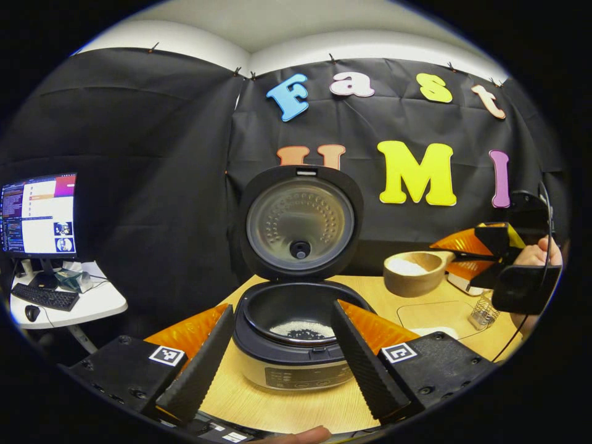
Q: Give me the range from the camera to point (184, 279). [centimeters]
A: About 77.7 cm from the camera.
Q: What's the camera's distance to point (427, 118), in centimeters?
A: Roughly 56.3 cm from the viewpoint.
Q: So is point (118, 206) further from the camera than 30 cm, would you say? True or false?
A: true
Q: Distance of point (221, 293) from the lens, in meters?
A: 0.938 m.
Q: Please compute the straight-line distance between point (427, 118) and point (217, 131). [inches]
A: About 37.6 in apart.
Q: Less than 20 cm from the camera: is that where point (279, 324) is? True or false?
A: false
